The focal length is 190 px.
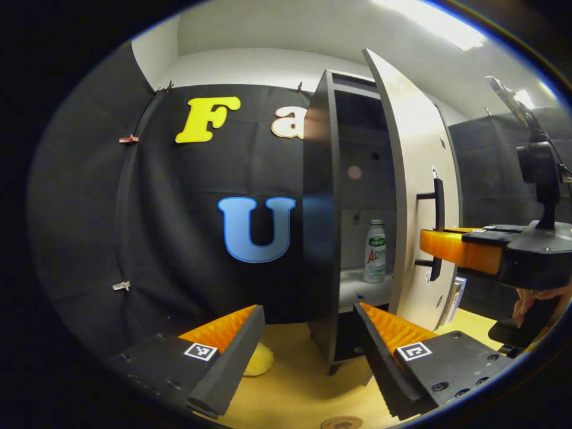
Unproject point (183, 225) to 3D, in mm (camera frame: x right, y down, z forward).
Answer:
(-433, 51, 723)

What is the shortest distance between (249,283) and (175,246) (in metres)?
0.368

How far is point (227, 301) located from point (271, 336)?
257 mm

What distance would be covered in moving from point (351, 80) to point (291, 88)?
65.1 cm

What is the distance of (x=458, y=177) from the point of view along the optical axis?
34.9 centimetres

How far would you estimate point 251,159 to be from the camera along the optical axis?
0.790 meters

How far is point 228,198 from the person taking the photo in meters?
0.764

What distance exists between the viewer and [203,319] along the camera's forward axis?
28.07 inches

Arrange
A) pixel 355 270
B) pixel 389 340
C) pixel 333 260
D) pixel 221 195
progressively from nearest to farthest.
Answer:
pixel 389 340 → pixel 333 260 → pixel 355 270 → pixel 221 195

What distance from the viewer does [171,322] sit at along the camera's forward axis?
67.4 cm

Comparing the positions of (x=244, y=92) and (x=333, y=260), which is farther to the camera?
(x=244, y=92)

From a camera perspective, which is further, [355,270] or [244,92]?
[244,92]

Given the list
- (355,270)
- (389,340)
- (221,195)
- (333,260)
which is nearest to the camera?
(389,340)

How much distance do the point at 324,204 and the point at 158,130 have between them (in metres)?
0.905

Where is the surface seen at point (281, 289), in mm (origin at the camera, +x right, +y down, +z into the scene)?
(-27, 376, 787)

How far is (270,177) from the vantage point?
0.802 meters

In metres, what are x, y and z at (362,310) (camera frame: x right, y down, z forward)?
(0.059, 0.087, 0.125)

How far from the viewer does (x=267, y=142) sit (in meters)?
0.809

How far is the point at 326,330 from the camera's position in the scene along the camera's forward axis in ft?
1.177

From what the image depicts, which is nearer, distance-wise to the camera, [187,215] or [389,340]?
[389,340]

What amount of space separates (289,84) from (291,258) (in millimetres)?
1075

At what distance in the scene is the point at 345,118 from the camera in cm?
57.3

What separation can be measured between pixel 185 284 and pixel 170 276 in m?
0.081
